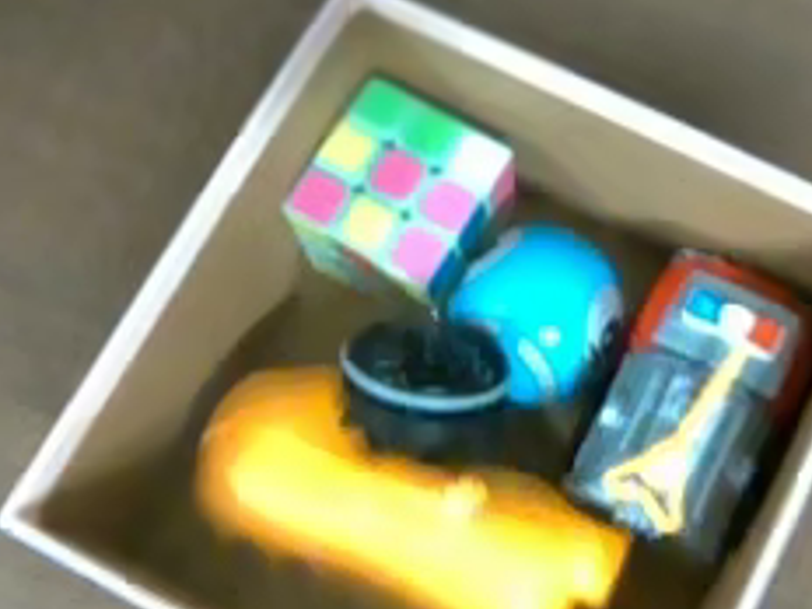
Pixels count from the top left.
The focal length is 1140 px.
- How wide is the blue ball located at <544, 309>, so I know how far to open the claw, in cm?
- I'd put it at 5.0 cm.
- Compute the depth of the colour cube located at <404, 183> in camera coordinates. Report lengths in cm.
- Roughly 37.6 cm from the viewpoint.
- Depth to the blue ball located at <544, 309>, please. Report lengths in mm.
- Depth: 367 mm.
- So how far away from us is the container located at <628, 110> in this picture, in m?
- 0.344 m from the camera.
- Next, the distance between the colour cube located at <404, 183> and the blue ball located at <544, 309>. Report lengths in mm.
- ~63 mm
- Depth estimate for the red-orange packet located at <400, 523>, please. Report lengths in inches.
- Maybe 13.4 in.
